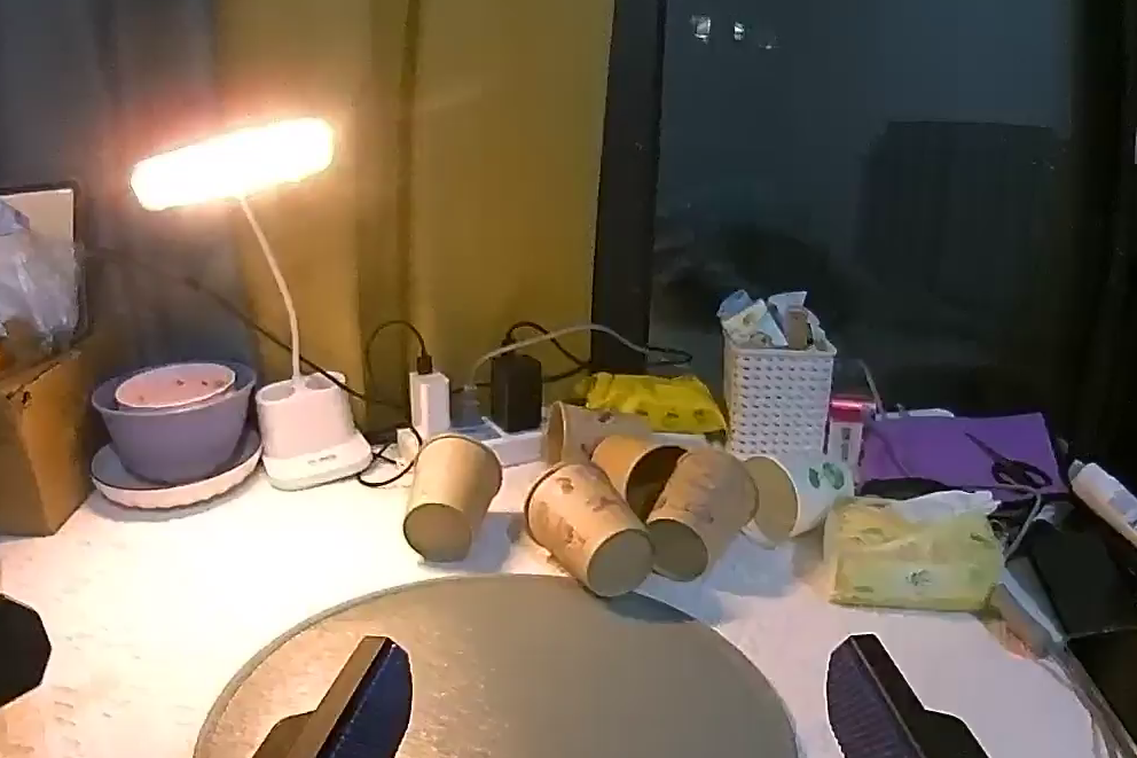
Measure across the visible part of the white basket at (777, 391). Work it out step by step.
Actual size: about 10.1 cm
Opposite edges: (726, 397), (828, 407)
Size in the image = sqrt((828 - 726)^2 + (407 - 397)^2) = 102 px
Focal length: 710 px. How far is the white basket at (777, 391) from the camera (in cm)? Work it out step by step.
Distance from the camera = focal length * actual size / size in the image = 710 * 10.1 / 102 = 70.3 cm
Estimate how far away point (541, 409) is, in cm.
68.5
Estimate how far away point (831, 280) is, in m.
0.86
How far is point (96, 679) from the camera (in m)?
0.33
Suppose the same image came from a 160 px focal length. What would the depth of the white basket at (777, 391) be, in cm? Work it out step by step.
Distance from the camera = focal length * actual size / size in the image = 160 * 10.1 / 102 = 15.8 cm
